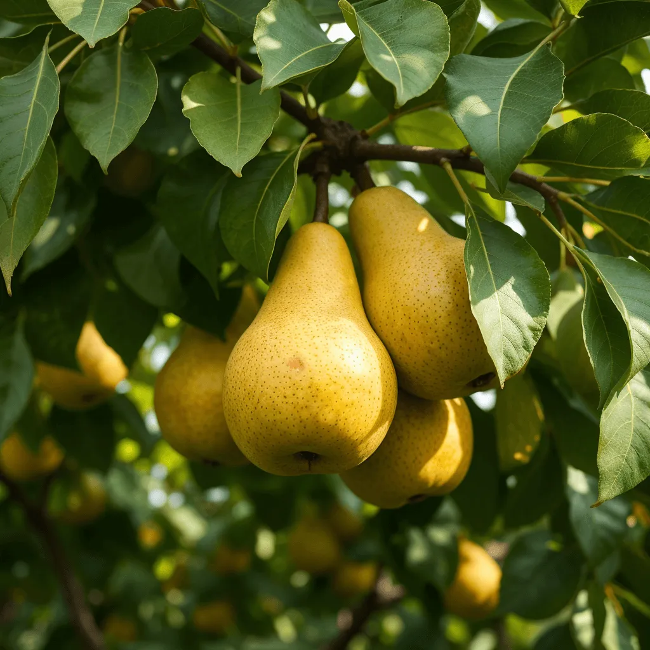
Measured from the camera, the yellow pear @ 309,367 is 45 centimeters away.
Pixel 364,439 has a depth from the camera of 46 centimeters.
From where the picture was taken, pixel 512,427 is about 61 centimeters away.
The distance between the lens and pixel 291,378 is 45 centimeters.
